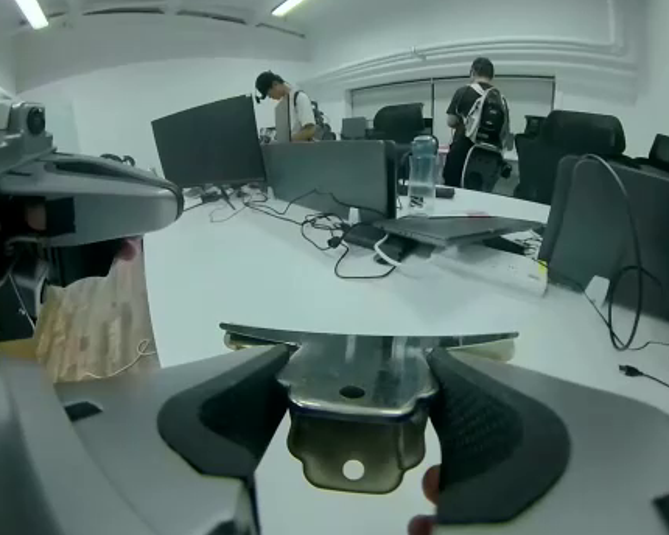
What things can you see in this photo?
Monitors, cables, a bottle, chairs, people, a metal bracket
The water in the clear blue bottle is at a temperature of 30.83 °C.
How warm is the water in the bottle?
30.83 °C
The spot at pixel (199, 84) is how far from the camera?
9.7 feet
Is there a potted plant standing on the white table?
No, there is no potted plant on the table.
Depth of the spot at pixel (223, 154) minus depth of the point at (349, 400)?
2.8 feet
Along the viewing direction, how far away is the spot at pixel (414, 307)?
1.3 feet
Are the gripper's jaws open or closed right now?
The gripper is partly open, with its jaws on either side of a metal bracket.
